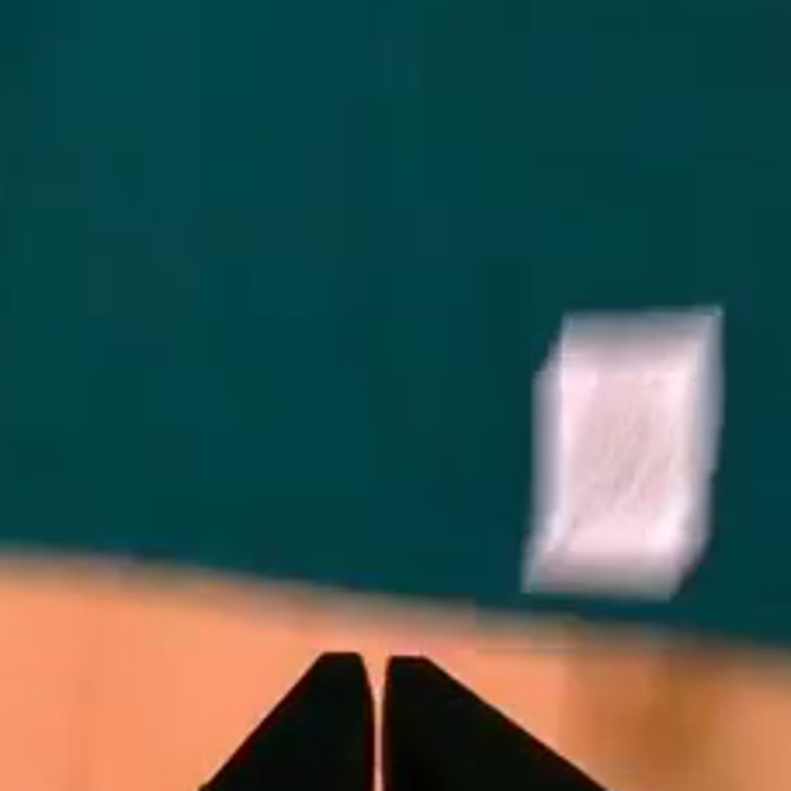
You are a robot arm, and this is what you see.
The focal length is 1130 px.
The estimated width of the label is 2.9 centimetres.
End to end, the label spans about 4.8 centimetres.
